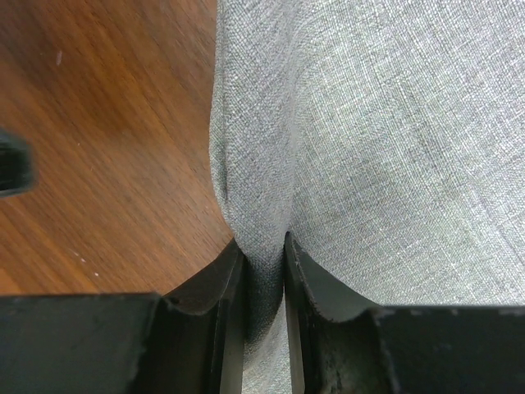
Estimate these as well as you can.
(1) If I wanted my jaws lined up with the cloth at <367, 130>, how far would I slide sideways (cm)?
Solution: right by 4.1
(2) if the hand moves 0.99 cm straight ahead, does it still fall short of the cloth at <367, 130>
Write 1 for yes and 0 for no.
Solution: 1
